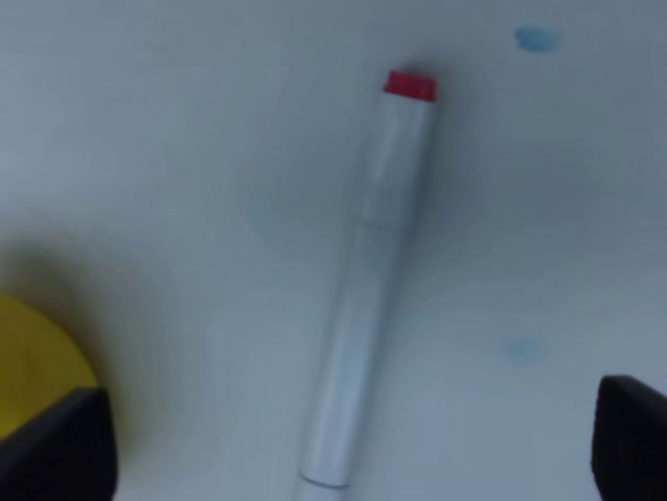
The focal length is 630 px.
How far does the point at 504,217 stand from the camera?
0.591 ft

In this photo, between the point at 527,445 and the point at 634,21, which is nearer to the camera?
the point at 634,21

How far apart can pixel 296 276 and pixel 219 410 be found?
0.175ft

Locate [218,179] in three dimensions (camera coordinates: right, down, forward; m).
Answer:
(-0.033, -0.022, 0.179)

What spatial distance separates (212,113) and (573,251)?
0.110m

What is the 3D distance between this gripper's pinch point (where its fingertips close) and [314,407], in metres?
0.083

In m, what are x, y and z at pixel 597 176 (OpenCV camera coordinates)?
(0.073, -0.022, 0.175)

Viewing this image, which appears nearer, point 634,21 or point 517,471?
point 634,21

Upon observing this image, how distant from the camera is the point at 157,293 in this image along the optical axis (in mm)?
192

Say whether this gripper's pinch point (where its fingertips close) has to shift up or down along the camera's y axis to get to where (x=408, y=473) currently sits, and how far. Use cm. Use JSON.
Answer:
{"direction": "down", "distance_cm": 4.1}

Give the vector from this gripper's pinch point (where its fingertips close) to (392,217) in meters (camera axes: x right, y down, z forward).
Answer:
(0.012, -0.041, 0.059)

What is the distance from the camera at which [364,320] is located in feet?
0.616

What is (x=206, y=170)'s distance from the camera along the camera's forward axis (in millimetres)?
179

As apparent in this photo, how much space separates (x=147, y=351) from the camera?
0.198m

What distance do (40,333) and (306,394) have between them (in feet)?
0.261

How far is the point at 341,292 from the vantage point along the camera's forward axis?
0.622 feet

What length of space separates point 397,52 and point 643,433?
0.111 meters

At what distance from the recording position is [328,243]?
185 mm

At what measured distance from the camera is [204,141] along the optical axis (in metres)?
0.176

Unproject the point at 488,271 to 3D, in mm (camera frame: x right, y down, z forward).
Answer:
(45, 5, 186)

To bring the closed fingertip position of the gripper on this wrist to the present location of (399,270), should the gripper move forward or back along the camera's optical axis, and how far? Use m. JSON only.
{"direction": "forward", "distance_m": 0.062}

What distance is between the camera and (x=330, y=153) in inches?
6.96

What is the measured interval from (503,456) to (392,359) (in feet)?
0.166

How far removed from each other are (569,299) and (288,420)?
0.311 feet
